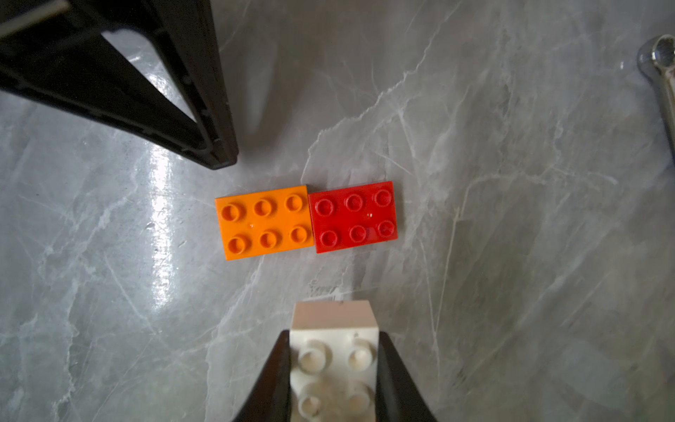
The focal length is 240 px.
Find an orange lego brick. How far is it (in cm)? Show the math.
Location: (265, 220)
Endpoints: (220, 229), (309, 214)
Apparent size = sqrt((309 - 220)^2 + (229 - 214)^2) = 90 px
Real size ≈ 4.7 cm
Depth = focal length * real size / apparent size = 240 * 4.7 / 90 = 12.5 cm
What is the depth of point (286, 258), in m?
0.150
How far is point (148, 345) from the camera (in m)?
0.146
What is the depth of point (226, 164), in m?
0.116
